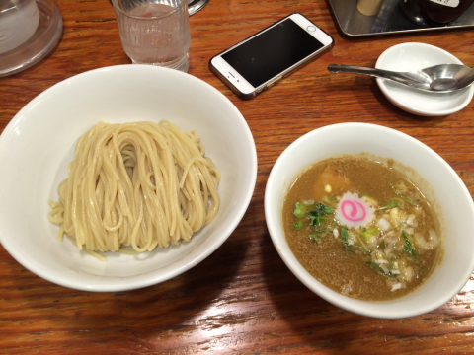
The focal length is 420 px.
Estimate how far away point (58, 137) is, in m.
0.388
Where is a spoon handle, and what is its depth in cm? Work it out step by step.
Location: (378, 73)
Edges: (328, 66), (426, 80)
Size in the image = √((426 - 328)² + (80 - 66)²) = 99 px
True size ≈ 11.0 cm
Depth = focal length × true size / size in the image = 420 × 11.0 / 99 = 46.7 cm
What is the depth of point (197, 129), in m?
0.404
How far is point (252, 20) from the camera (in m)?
0.533
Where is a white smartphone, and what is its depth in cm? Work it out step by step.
Location: (270, 55)
Edges: (220, 78), (322, 30)
Size in the image = √((322 - 220)² + (78 - 30)²) = 113 px
True size ≈ 13.1 cm
Depth = focal length × true size / size in the image = 420 × 13.1 / 113 = 48.7 cm
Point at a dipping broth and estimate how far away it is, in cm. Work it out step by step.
Location: (361, 229)
Edges: (292, 185), (431, 272)
Size in the image = √((431 - 292)² + (272 - 185)²) = 164 px
True size ≈ 13.4 cm
Depth = focal length × true size / size in the image = 420 × 13.4 / 164 = 34.3 cm
